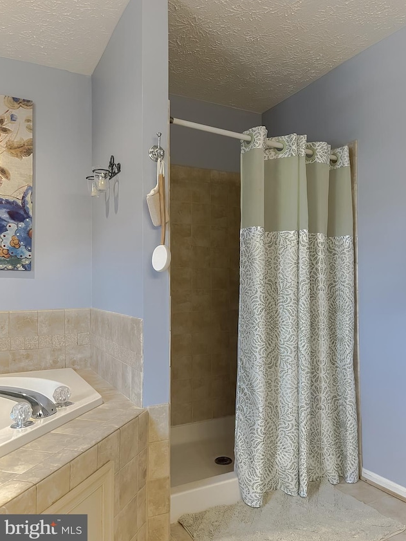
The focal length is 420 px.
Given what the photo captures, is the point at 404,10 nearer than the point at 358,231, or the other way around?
the point at 404,10

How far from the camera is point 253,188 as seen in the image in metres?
2.17

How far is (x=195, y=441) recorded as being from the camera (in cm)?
301

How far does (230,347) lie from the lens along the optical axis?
3228mm

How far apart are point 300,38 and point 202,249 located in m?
1.48

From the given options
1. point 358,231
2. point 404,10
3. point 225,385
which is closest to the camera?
point 404,10

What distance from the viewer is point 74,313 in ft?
8.17

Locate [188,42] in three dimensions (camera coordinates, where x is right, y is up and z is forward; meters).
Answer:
(-0.08, 1.25, 2.30)

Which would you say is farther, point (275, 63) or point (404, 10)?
point (275, 63)

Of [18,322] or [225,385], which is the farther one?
[225,385]

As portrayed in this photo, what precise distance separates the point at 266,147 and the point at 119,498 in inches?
70.4

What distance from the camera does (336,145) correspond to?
8.38 feet

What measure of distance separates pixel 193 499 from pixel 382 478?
1017 millimetres

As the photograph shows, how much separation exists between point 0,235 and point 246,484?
6.00 feet

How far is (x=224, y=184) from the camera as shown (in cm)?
319

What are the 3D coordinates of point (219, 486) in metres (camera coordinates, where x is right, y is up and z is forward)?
(0.08, -1.06, 2.06)

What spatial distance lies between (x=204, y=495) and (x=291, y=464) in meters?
0.46

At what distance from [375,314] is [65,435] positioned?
1.68m

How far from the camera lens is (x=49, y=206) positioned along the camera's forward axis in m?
2.45

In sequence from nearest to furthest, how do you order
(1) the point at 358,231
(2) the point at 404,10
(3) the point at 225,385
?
(2) the point at 404,10, (1) the point at 358,231, (3) the point at 225,385

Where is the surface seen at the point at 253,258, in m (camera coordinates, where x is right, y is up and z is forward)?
(0.25, 0.06, 2.12)

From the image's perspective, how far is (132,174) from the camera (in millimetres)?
1882

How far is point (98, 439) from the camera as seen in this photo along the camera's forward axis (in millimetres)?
1367
